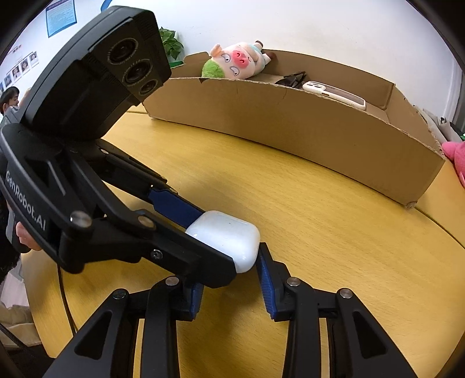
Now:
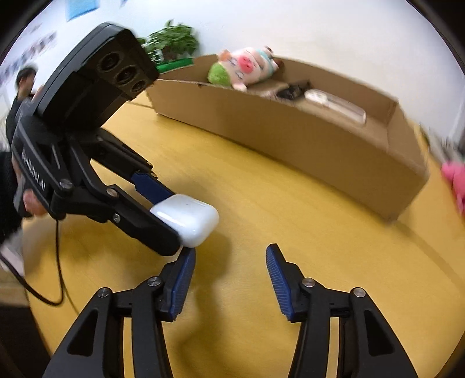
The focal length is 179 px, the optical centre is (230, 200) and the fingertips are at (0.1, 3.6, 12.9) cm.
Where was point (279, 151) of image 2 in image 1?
[292, 145]
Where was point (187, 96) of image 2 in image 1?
[186, 95]
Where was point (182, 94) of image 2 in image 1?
[180, 93]
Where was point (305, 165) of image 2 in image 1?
[324, 157]
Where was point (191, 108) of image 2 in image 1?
[191, 107]
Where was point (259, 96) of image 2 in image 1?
[267, 84]
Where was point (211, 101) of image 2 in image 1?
[213, 96]
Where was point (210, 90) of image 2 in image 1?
[213, 84]
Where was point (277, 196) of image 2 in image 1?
[300, 193]
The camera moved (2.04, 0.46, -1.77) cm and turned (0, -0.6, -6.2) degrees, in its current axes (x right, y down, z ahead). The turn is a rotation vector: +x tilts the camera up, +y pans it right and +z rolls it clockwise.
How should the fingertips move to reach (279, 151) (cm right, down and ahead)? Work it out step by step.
In image 1: (292, 145)
Lens distortion: too large to triangulate
Depth: about 18.9 cm
Right of the camera: about 5.5 cm
Down from the camera: about -5.4 cm
From the fingertips = (right, down, depth) - fingertips = (5.5, -5.4, 18.9) - (0.1, 3.6, 12.9) = (5.4, -9.0, 6.0) cm
Between the fingers? no
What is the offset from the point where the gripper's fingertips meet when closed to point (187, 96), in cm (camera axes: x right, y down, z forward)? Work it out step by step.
In image 1: (186, 95)
Lens distortion: too large to triangulate
Depth: about 20.9 cm
Right of the camera: about -5.8 cm
Down from the camera: about -14.1 cm
From the fingertips = (right, down, depth) - fingertips = (-5.8, -14.1, 20.9) - (0.1, 3.6, 12.9) = (-5.9, -17.7, 8.0) cm
Between the fingers? no
